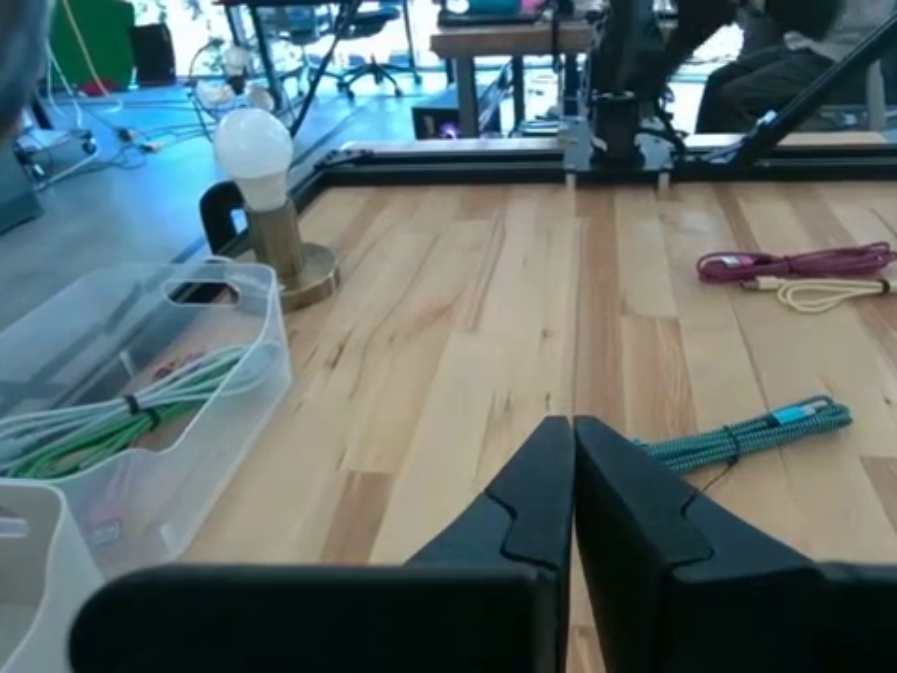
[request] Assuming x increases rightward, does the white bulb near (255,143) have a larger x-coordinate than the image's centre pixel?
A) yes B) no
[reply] B
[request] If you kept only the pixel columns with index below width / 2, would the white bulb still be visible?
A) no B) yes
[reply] B
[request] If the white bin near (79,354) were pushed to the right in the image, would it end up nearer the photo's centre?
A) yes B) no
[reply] A
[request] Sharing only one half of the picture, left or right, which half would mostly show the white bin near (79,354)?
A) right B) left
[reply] B
